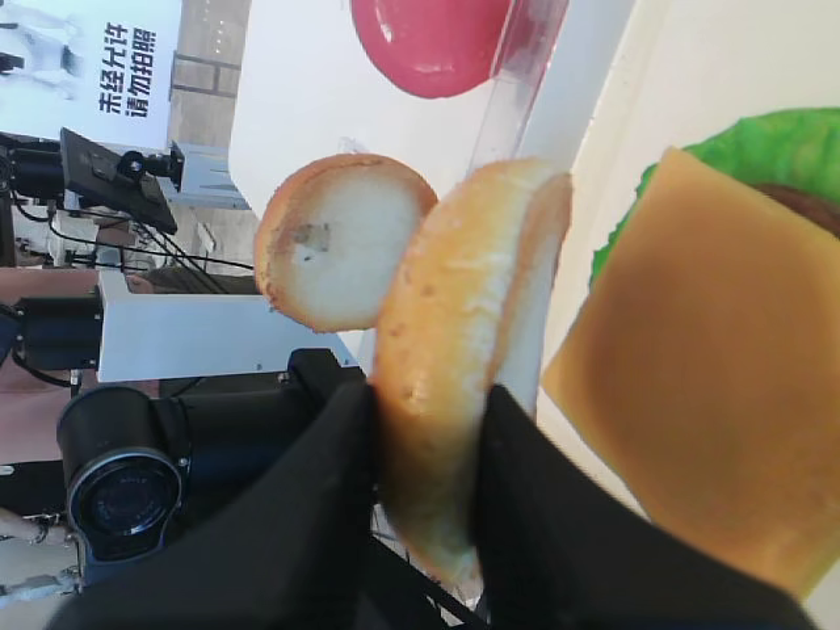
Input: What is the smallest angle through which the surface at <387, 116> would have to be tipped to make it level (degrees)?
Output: 0
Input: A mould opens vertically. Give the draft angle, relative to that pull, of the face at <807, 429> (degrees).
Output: 87
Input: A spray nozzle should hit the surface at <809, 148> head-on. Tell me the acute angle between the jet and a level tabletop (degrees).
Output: 85
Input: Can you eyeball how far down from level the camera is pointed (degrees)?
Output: 32
